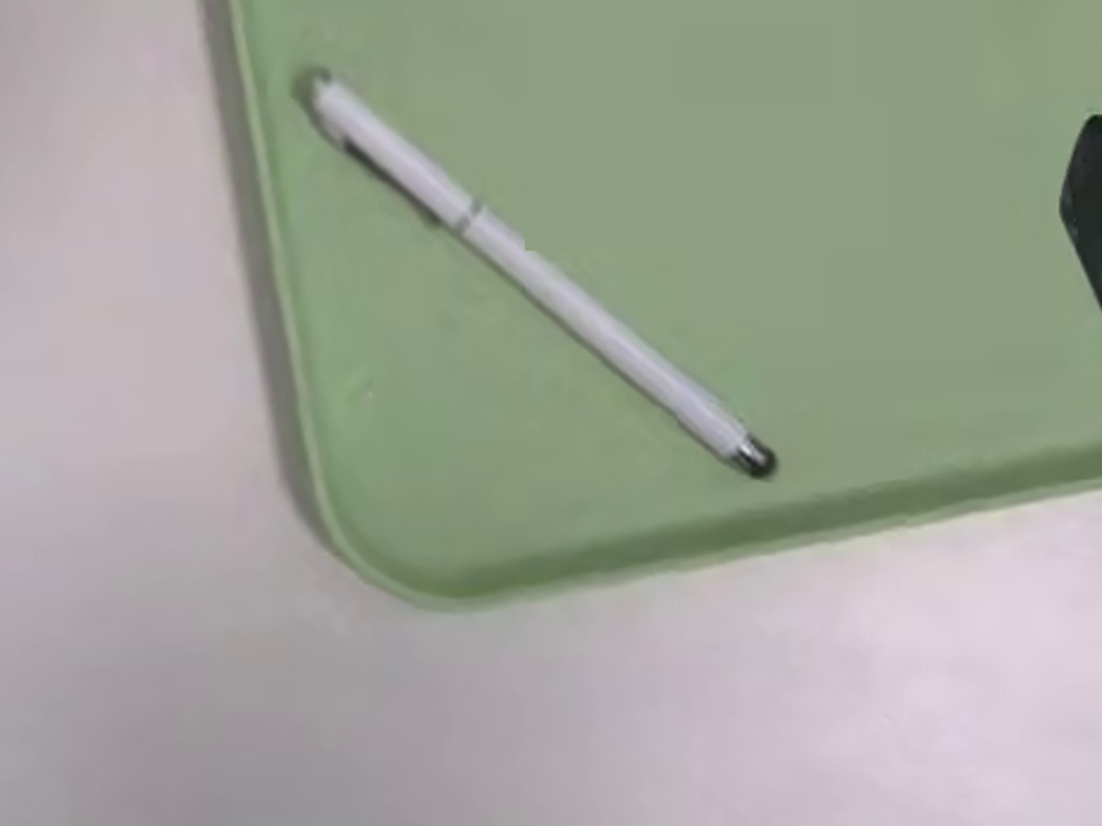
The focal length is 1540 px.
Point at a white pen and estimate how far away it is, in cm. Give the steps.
Pixel: (344, 118)
Edge pixels: (308, 88), (769, 474)
Apparent span = sqrt((769 - 308)^2 + (474 - 88)^2) = 601 px
Physical span ≈ 14.1 cm
Depth = focal length * physical span / apparent span = 1540 * 14.1 / 601 = 36.1 cm
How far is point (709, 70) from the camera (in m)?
0.367
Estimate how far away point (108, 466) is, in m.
0.356
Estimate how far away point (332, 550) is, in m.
0.359
